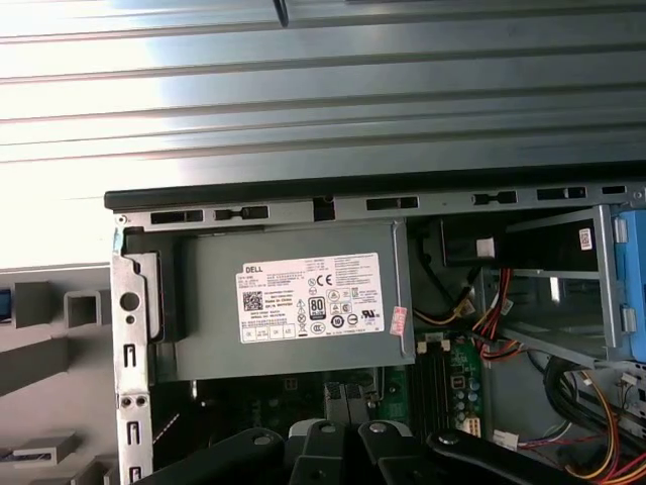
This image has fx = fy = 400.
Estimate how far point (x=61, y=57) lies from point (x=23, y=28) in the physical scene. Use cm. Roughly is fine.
4 centimeters or so.

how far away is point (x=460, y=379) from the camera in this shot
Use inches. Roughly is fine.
Estimated at 14 inches.

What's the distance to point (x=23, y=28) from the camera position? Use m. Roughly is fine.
Maybe 0.38 meters.

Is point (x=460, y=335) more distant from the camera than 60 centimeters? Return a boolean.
False

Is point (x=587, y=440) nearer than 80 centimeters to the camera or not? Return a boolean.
True

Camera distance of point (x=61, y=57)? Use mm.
Maybe 376 millimeters.

